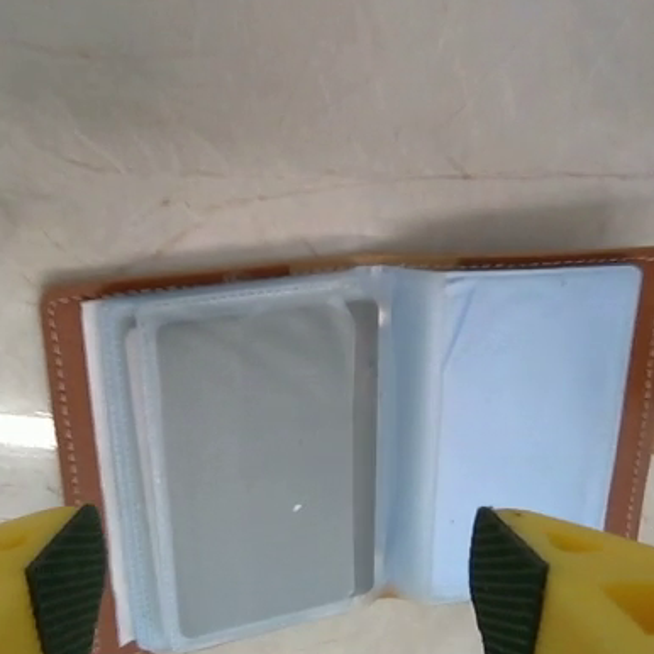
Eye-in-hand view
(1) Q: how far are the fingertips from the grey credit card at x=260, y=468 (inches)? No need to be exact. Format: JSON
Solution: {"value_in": 3}
